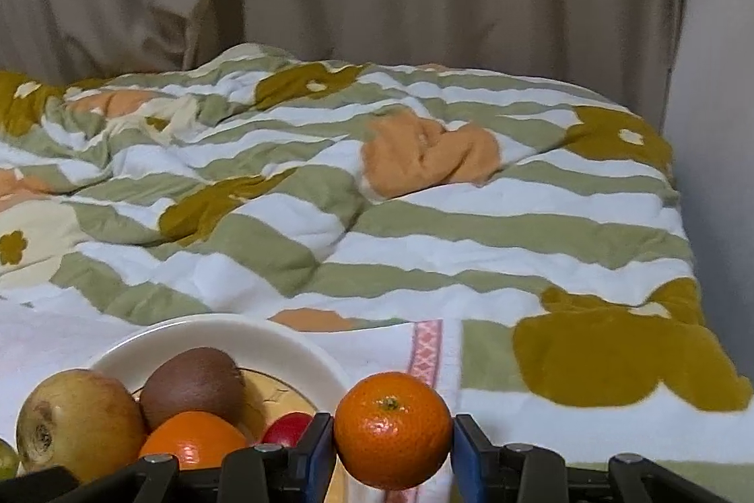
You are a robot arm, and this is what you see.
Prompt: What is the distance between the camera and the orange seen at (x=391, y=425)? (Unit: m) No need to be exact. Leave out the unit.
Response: 0.13

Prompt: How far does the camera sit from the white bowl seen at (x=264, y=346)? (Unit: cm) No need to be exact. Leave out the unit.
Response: 28

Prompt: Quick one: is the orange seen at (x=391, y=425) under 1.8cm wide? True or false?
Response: false

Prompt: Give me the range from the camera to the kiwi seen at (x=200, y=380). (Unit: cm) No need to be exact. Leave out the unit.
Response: 24

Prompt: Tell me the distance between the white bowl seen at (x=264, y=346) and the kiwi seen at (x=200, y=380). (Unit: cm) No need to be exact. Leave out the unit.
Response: 5

